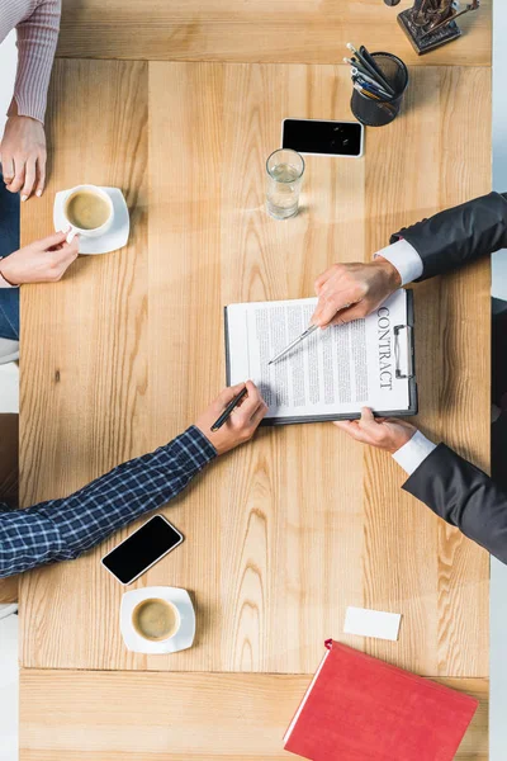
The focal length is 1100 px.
estimated depth of the white saucer at (x=109, y=236):
1.89 m
measured depth of the clipboard at (x=401, y=372):
1.85 m
distance from camera to the smartphone at (x=142, y=549):
1.87 m
